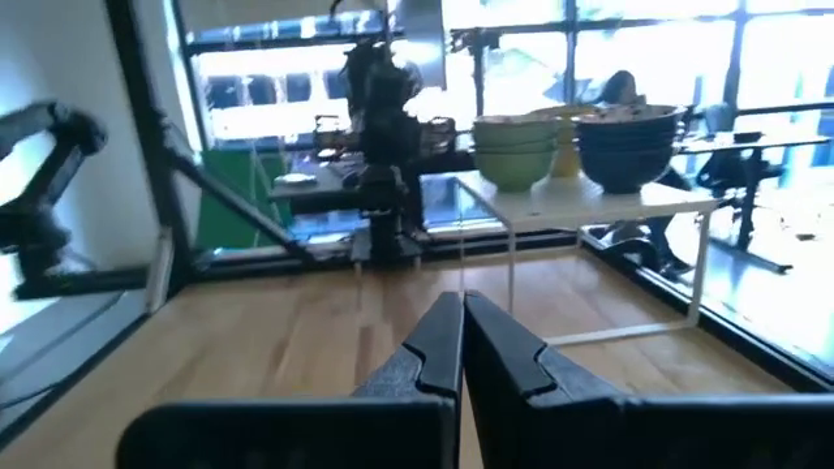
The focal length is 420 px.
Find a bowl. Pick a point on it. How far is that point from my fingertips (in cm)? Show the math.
Where the fingertips would meet: at (466, 308), depth ~ 10.9 cm
Bowl: at (511, 170), depth ~ 53.3 cm
Forward = object depth - fingertip depth = 53.3 - 10.9 = 42.4 cm
Right of the fingertips ~ 9.8 cm
Down from the fingertips ~ -10.1 cm
Distance = sqrt(forward**2 + right**2 + down**2) = sqrt(42.4**2 + 9.8**2 + (-10.1)**2) = 44.7 cm
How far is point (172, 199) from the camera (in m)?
0.699
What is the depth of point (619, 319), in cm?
53.2
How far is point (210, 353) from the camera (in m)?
0.521
